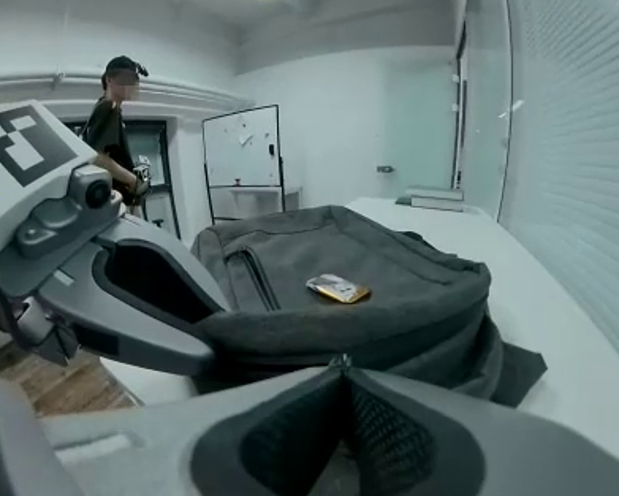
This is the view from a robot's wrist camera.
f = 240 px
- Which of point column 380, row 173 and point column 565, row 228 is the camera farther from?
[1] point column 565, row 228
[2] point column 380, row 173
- 2
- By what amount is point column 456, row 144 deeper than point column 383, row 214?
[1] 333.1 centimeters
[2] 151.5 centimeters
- 2
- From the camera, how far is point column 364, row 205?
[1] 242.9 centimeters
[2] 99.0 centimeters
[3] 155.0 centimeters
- 2
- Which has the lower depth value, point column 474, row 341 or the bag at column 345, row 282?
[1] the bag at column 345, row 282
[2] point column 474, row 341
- 2
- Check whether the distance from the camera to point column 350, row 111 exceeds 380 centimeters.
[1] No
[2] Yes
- 1
